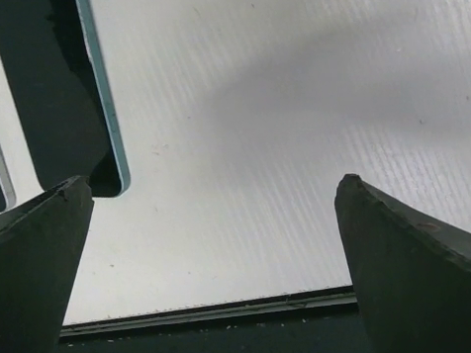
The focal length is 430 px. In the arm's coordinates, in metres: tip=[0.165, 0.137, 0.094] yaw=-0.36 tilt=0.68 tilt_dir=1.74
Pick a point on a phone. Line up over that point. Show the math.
Phone: pixel (36, 2)
Where the gripper would land: (277, 121)
Gap right in the picture ≈ -0.147 m
Gap up in the picture ≈ 0.060 m
Picture right, in the arm's axes = (cos(yaw), sin(yaw)) = (cos(-0.36), sin(-0.36)) = (0.936, -0.352)
Picture up, in the arm's axes = (-sin(yaw), cos(yaw)) = (0.352, 0.936)
Move = gap right × picture right + gap up × picture up = -0.147 × (0.936, -0.352) + 0.060 × (0.352, 0.936) = (-0.116, 0.108) m
Target = tip + move = (0.165, 0.137) + (-0.116, 0.108) = (0.049, 0.245) m
Length of the move = √((-0.116)² + 0.108²) = 0.158 m
Lined up to begin with (within 0.02 m)? 0.158 ≥ 0.02, so no
